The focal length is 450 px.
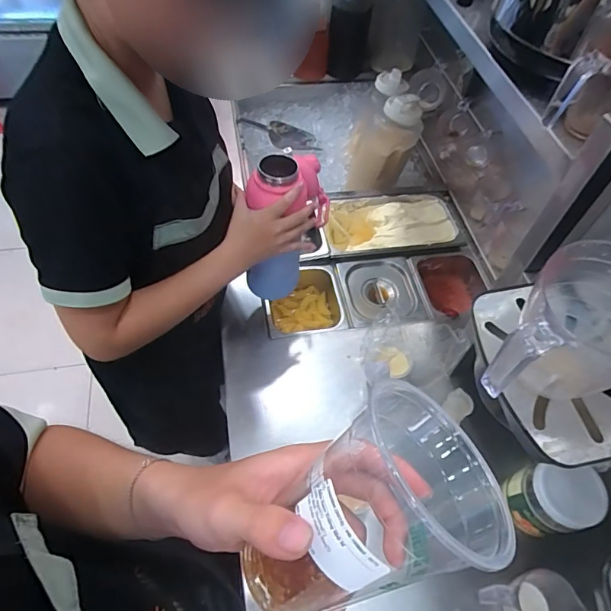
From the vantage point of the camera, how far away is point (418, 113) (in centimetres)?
101.4

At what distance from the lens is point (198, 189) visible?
2.052ft

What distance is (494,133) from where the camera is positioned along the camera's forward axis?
1014mm

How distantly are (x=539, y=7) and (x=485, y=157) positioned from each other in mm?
553

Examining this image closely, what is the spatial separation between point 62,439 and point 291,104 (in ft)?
3.906

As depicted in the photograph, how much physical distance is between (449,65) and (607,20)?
2.388ft

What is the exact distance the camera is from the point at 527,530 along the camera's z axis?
65.0 cm

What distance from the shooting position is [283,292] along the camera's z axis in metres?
0.783

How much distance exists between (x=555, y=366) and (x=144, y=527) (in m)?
0.339

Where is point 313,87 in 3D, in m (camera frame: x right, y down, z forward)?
(0.023, -0.637, 1.323)

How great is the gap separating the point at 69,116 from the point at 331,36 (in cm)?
96.9

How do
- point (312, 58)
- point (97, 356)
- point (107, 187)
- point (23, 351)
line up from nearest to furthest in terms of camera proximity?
point (107, 187)
point (97, 356)
point (312, 58)
point (23, 351)

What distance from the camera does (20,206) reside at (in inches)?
19.69

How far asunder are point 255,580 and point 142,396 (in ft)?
2.348

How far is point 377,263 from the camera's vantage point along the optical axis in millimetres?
973

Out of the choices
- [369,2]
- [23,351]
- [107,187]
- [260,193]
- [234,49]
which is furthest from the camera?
[23,351]

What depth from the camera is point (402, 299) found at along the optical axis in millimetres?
921

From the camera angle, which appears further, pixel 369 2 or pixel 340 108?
pixel 340 108

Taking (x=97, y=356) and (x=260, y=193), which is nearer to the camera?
(x=97, y=356)

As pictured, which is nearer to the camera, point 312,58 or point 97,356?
point 97,356

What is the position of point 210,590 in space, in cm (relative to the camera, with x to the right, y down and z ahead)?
(-11.8, 35.3, 56.3)

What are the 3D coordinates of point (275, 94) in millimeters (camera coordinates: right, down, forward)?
(-88, -615, 1324)

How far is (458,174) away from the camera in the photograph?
114.0cm
